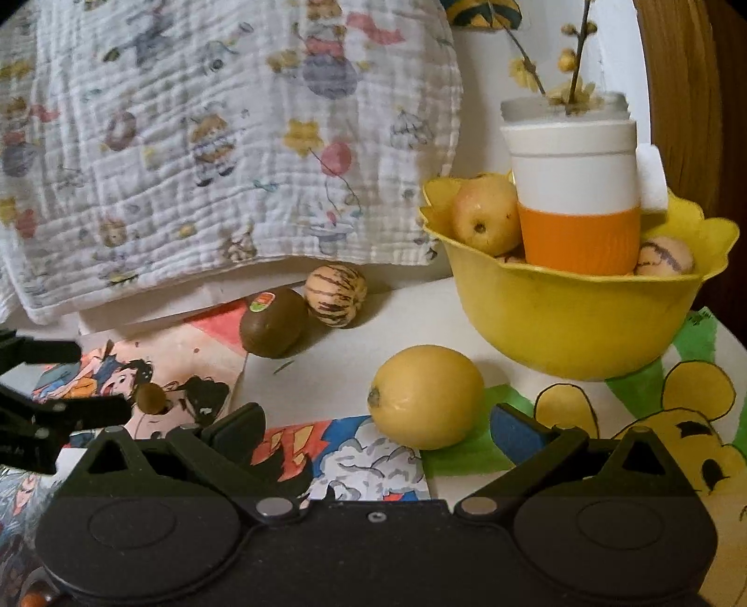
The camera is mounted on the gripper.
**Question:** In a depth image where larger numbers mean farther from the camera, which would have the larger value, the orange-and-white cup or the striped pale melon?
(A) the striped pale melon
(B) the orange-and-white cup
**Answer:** (A)

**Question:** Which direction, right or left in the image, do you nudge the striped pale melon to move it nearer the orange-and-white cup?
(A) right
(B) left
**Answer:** (A)

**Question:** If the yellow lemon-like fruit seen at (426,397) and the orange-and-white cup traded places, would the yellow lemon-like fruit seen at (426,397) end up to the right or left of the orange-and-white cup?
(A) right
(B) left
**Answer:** (A)

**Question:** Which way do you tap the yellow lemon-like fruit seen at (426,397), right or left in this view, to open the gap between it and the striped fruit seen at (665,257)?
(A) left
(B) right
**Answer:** (A)

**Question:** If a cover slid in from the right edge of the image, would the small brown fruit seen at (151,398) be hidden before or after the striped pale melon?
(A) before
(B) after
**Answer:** (B)

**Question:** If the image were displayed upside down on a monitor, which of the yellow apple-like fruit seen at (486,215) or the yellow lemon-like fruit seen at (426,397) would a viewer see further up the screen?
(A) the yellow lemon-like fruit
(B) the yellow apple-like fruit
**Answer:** (A)

